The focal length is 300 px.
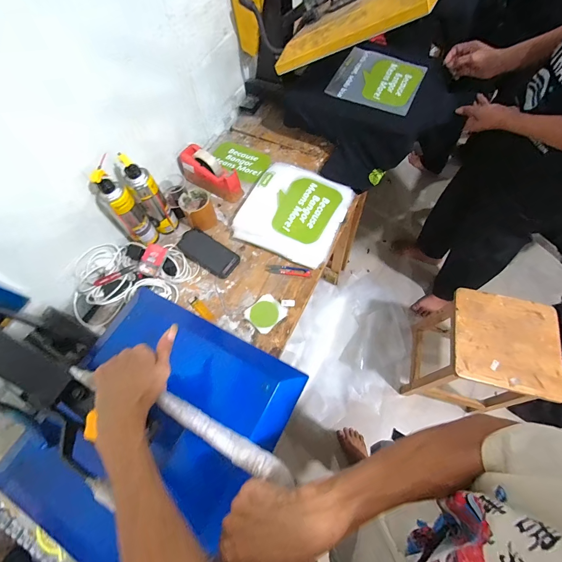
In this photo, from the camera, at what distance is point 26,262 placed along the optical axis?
0.638 meters

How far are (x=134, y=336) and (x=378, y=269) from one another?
1262 mm

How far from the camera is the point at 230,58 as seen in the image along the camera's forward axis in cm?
92.1

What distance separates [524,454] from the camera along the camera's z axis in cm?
27.3

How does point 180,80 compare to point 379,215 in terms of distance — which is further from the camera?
point 379,215

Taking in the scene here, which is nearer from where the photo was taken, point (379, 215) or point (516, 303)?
point (516, 303)

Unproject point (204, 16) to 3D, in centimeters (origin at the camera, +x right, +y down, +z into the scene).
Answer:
(-20.0, -69.0, 77.6)

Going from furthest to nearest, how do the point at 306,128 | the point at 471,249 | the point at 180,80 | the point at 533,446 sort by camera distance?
1. the point at 471,249
2. the point at 306,128
3. the point at 180,80
4. the point at 533,446

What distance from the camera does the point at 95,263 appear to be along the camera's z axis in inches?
29.66

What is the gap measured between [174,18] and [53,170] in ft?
1.505

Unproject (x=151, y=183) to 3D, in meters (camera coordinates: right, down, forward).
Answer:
(-0.311, -0.235, 0.715)

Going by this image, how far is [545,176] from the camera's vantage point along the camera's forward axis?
1.039 m

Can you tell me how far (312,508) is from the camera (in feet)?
0.931

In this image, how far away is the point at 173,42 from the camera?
0.731 m

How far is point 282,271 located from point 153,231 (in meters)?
0.378

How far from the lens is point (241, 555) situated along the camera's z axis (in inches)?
11.48

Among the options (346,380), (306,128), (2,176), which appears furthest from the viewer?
(346,380)

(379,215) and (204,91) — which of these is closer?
(204,91)

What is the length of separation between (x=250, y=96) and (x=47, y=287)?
0.863 metres

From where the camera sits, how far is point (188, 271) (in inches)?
31.36

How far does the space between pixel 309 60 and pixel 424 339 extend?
1.117m

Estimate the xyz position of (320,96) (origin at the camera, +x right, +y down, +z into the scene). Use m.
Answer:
(0.117, -0.542, 0.874)

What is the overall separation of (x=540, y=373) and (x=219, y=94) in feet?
4.172
